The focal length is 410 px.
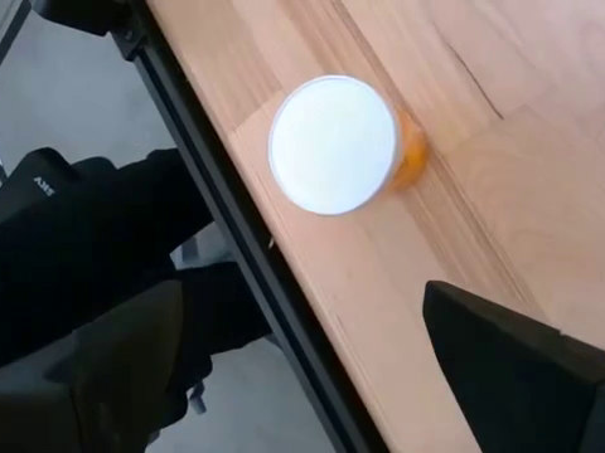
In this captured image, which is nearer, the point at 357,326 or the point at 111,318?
the point at 111,318

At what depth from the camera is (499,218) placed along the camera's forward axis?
0.17 metres

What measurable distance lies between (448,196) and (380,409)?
114 mm

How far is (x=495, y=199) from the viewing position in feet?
0.57

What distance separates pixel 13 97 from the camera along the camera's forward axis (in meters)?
1.63

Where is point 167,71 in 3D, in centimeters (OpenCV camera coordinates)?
(-8.3, -9.5, 24.4)

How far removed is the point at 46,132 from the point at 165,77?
1.63 m

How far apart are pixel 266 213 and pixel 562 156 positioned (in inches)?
5.44

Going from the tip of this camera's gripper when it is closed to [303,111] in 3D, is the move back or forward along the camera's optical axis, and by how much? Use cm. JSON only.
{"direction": "forward", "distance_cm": 2.8}

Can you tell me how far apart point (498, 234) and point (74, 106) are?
5.341 ft

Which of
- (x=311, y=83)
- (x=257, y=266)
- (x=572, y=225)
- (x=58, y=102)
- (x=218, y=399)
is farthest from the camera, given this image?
(x=58, y=102)

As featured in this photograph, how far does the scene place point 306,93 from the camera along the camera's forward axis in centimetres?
13.5

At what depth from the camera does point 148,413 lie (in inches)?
3.10

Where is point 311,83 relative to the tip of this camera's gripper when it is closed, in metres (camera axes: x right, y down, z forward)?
(0.000, -0.065, 0.024)

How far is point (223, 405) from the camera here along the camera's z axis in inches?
48.18

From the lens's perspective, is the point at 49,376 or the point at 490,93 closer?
the point at 49,376

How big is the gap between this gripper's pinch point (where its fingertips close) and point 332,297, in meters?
0.11

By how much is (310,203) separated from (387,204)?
0.07m

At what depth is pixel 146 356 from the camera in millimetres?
76

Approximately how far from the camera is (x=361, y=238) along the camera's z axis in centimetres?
20.5

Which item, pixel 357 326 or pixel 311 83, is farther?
pixel 357 326

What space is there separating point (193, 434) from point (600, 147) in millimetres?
1427

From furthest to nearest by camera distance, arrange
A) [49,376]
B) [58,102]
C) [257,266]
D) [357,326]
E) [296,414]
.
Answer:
1. [58,102]
2. [296,414]
3. [257,266]
4. [357,326]
5. [49,376]

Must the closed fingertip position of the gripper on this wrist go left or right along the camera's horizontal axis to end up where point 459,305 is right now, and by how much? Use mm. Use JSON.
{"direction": "right", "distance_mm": 32}

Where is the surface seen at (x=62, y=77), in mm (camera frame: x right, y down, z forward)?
(-896, -558, 1457)

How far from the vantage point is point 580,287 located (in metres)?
0.17

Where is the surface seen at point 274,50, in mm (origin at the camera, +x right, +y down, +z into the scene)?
(-15, -92, 213)
